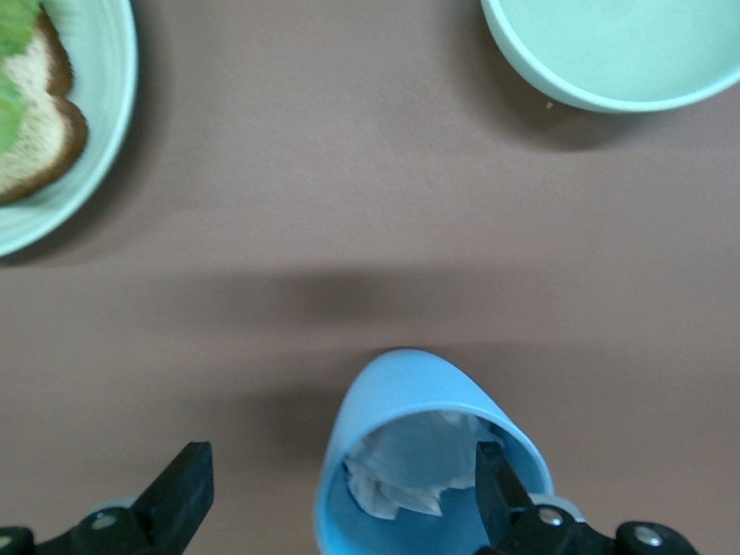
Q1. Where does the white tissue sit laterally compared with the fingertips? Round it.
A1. right 3 cm

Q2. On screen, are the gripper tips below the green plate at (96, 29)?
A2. yes

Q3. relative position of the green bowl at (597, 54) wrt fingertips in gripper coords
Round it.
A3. right 12 cm, up 17 cm, forward 7 cm

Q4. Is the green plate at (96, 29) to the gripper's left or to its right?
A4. left

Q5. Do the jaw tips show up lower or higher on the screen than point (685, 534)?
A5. higher

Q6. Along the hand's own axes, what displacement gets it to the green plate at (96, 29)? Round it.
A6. left 12 cm, up 18 cm, forward 6 cm

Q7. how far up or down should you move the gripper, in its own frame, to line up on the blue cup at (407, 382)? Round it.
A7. up 2 cm

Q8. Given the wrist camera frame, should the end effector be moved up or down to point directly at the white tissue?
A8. down

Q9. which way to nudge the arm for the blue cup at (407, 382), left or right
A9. right

